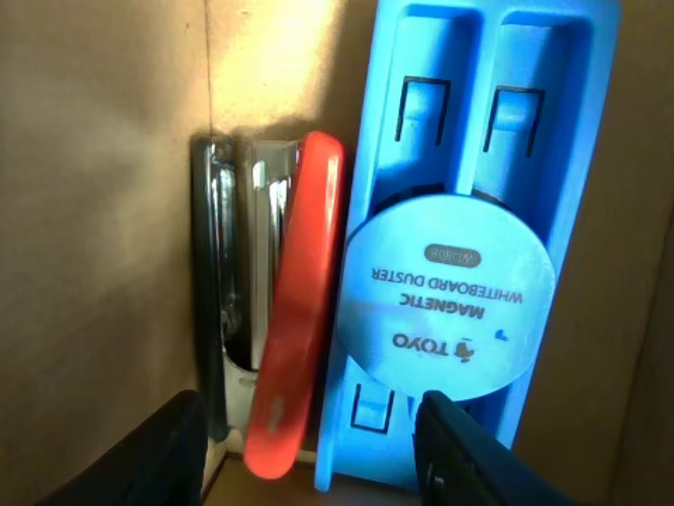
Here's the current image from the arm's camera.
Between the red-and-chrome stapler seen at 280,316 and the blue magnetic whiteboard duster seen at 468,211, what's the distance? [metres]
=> Roughly 0.055 meters.
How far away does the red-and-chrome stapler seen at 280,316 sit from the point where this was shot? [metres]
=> Roughly 0.123 meters.
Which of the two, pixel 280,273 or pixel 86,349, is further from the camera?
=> Pixel 280,273.
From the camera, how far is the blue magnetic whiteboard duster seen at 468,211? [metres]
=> Roughly 0.104 meters.
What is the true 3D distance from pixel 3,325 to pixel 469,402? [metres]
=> Roughly 0.109 meters.
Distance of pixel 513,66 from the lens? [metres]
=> Roughly 0.109 meters.
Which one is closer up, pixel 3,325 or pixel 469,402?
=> Pixel 3,325.
